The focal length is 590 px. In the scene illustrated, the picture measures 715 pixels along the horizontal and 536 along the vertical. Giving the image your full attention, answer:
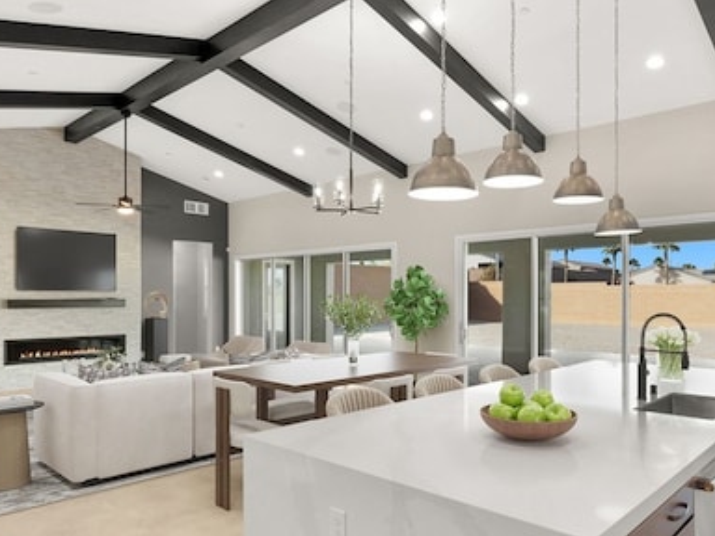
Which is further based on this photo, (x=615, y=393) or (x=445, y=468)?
(x=615, y=393)

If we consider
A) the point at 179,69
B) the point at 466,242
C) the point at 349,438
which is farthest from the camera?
the point at 466,242

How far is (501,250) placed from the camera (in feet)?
24.9

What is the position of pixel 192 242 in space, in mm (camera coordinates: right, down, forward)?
(-3086, -449, 11416)

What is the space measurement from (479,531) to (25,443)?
4134 millimetres

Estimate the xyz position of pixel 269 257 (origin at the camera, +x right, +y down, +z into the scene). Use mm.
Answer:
(-1603, -167, 11017)

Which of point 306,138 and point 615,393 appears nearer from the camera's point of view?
point 615,393

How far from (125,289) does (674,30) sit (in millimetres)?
8693

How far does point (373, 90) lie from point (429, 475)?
5718 millimetres

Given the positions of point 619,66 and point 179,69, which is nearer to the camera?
point 619,66

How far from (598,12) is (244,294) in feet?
27.7

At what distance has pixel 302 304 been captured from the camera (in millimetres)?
10689

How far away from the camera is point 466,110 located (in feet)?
22.4

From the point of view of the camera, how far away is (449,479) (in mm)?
1657

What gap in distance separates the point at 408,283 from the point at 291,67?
10.0 feet

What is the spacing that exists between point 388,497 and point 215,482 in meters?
3.01

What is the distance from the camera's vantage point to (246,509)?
2.16m

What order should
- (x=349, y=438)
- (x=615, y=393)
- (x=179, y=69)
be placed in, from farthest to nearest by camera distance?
(x=179, y=69) > (x=615, y=393) > (x=349, y=438)

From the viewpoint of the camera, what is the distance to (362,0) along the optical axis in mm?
5213

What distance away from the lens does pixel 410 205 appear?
856 cm

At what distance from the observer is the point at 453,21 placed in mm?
5322

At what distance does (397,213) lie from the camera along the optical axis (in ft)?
28.8

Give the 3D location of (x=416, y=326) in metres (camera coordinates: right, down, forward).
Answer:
(0.80, 0.80, 7.86)
